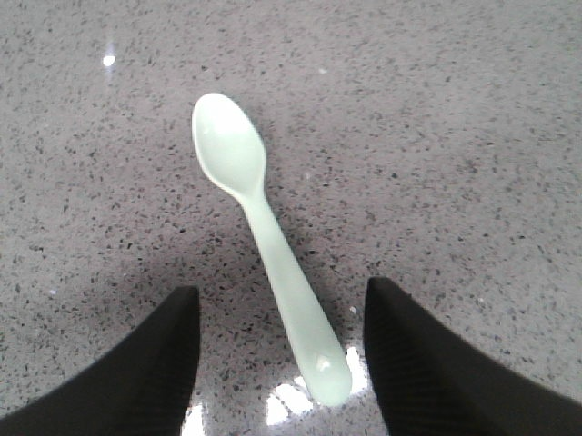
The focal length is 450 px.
Which is at a greater distance from the camera, the surface at (535,418) or the surface at (130,181)? the surface at (130,181)
The surface at (34,310) to the surface at (535,418), how far? 0.224 m
i need the depth for the surface at (85,363) 0.219 m
Of the surface at (448,407) and the surface at (234,242), which lies nearer to the camera? the surface at (448,407)
Would you say the surface at (199,137) sits under 0.12 m away from the camera? no
Measure the straight-line distance from the surface at (234,242) to the surface at (85,363). 0.091 m
From where this photo was taken, how far away is the surface at (34,310)? 0.222 m
Quick check: how far is the surface at (130,181) from the surface at (448,407)? 0.203 m
